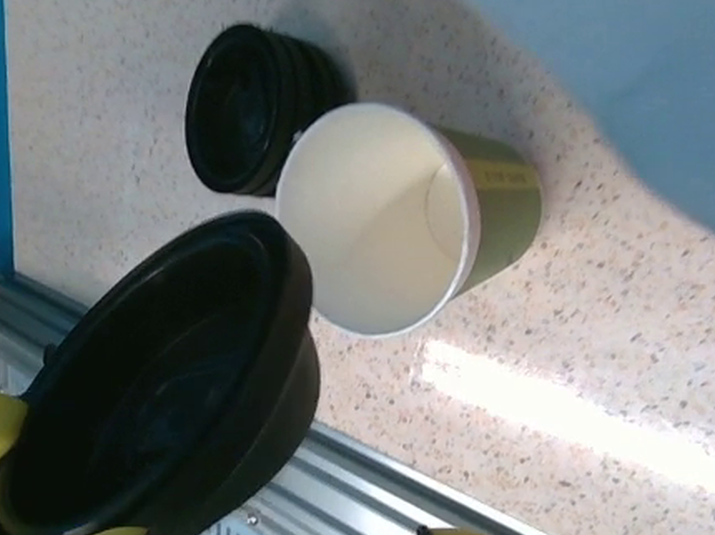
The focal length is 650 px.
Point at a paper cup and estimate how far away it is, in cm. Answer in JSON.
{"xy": [404, 211], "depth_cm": 33.2}
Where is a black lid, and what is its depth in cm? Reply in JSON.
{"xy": [177, 397], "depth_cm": 15.7}
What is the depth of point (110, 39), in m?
0.501
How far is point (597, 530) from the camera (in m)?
0.317
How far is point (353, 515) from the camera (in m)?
0.425
